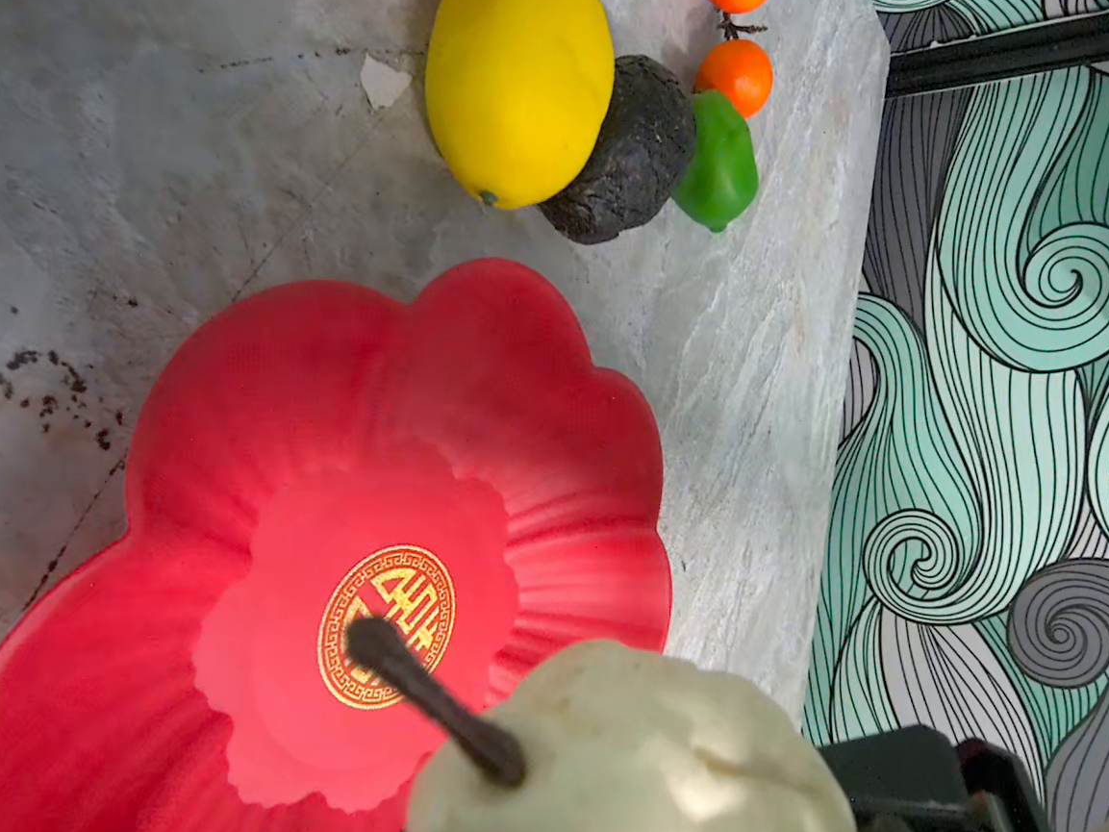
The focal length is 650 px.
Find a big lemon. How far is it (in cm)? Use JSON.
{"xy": [520, 46], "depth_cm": 20.8}
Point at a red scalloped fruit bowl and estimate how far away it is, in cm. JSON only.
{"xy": [392, 460], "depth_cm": 24.5}
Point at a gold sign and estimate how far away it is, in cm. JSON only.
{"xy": [399, 588], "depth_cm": 25.3}
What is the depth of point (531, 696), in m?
0.084
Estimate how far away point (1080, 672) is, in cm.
63.5
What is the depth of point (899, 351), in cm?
73.0
